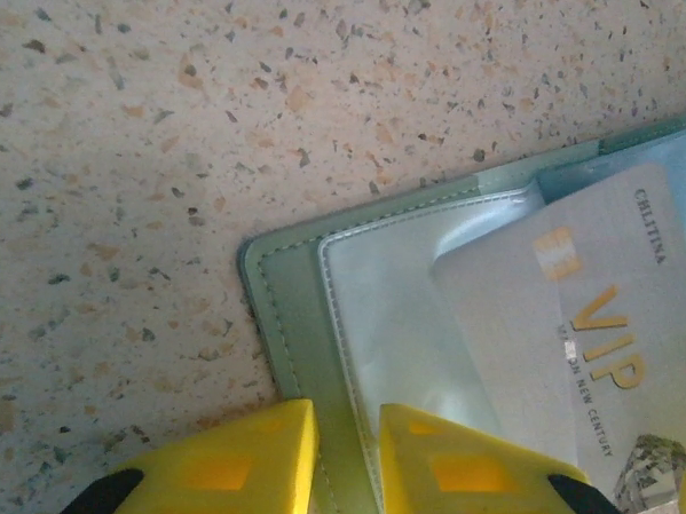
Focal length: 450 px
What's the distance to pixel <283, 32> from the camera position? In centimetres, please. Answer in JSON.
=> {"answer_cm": 8.6}
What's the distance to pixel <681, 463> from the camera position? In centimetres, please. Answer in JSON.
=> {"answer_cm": 11.1}
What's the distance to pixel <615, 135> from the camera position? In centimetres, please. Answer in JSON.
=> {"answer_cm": 13.1}
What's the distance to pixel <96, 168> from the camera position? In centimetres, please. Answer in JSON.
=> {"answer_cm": 7.4}
